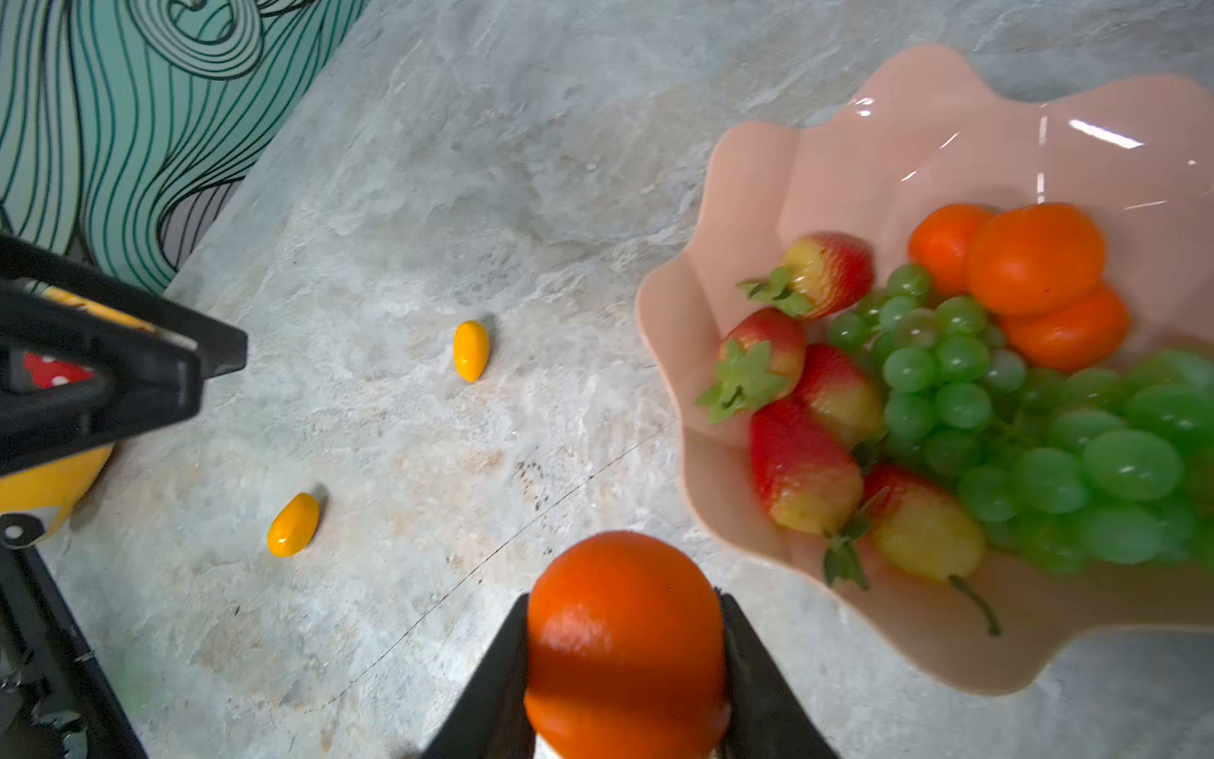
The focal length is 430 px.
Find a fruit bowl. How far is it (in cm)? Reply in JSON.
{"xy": [925, 143], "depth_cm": 22.4}
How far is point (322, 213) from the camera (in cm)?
41.0
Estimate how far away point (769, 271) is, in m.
0.246
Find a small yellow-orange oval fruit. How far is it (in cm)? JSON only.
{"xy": [293, 528], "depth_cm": 28.8}
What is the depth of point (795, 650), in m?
0.210
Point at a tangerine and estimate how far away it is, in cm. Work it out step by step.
Position in the image: (626, 625)
Opposite edges: (528, 645), (723, 645)
Span in the image = 723 - 528 = 195 px
Actual span ≈ 3.5 cm
Distance = focal length × actual span / span in the image = 430 × 3.5 / 195 = 7.7 cm
